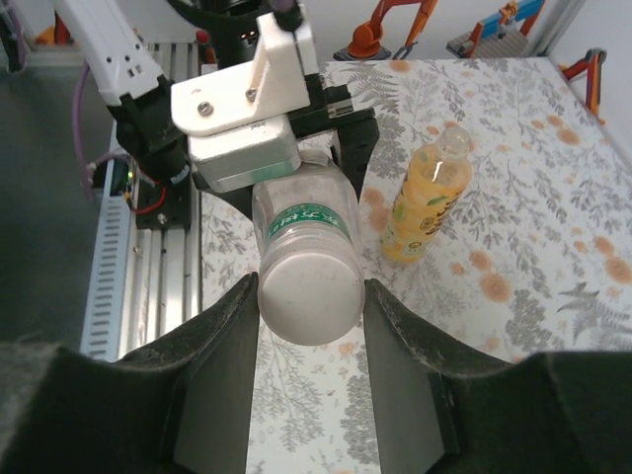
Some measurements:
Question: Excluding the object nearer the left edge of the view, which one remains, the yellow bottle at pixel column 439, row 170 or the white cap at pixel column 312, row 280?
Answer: The yellow bottle.

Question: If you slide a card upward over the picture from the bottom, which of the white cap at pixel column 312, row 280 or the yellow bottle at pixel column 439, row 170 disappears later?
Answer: The yellow bottle.

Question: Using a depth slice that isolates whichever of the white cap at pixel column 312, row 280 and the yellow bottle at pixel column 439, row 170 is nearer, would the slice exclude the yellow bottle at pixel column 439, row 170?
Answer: Yes.

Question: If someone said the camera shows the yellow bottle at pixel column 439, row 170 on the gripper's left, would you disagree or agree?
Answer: Disagree.

